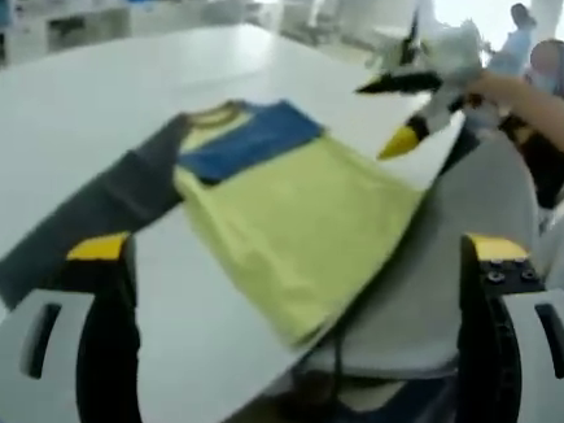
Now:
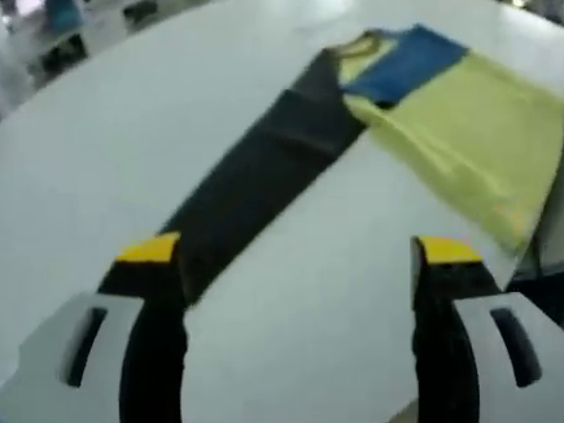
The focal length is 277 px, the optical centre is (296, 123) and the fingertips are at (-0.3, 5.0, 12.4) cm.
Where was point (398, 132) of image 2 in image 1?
[205, 212]
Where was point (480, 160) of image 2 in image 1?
[283, 249]
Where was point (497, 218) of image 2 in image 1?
[279, 308]
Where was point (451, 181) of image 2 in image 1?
[241, 266]
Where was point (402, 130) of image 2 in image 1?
[210, 210]
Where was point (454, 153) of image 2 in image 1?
[257, 239]
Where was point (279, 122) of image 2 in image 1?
[115, 179]
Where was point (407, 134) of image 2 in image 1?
[214, 215]
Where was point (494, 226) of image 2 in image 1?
[276, 315]
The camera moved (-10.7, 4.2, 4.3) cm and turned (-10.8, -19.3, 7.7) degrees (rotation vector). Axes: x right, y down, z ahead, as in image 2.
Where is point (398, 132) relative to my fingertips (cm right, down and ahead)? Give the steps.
Match in image 1: (205, 212)
Lens distortion: too large to triangulate
Depth ≈ 31.2 cm
Right of the camera ≈ 12.1 cm
Down from the camera ≈ 1.2 cm
Offset = (right, down, depth) - fingertips = (12.1, 1.2, 31.2) - (-0.3, 5.0, 12.4) = (12.4, -3.8, 18.8) cm
Between the fingers? no
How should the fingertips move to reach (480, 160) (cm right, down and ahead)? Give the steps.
Match in image 1: (283, 249)
Lens distortion: too large to triangulate
Depth ≈ 27.0 cm
Right of the camera ≈ 21.5 cm
Down from the camera ≈ 4.3 cm
Offset = (right, down, depth) - fingertips = (21.5, 4.3, 27.0) - (-0.3, 5.0, 12.4) = (21.8, -0.7, 14.6) cm
Between the fingers? no
